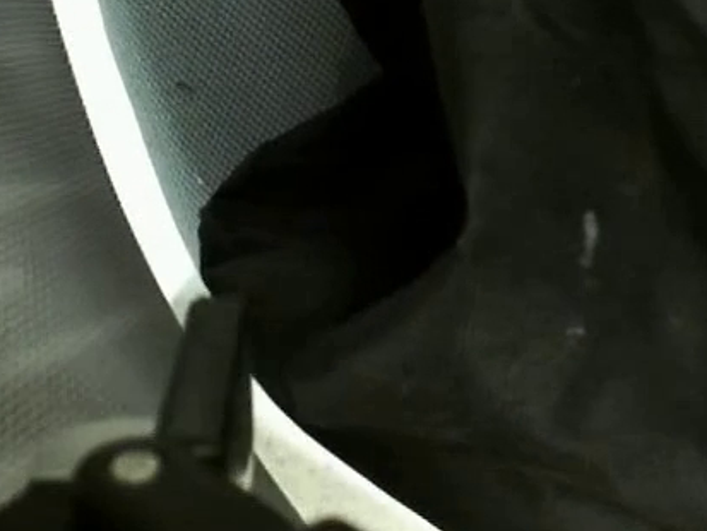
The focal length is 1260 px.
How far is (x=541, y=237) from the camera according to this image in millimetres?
245

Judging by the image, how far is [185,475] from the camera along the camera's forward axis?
0.11 m

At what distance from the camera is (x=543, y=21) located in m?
0.23

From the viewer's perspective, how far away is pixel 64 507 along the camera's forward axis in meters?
0.12

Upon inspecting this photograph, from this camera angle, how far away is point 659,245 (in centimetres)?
24.4

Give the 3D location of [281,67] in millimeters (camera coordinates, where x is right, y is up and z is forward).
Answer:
(-22, 61, 385)

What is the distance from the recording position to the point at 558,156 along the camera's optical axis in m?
0.24

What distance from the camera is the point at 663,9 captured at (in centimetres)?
22.6

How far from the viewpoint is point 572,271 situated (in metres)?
0.25

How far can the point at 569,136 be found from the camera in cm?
23.9
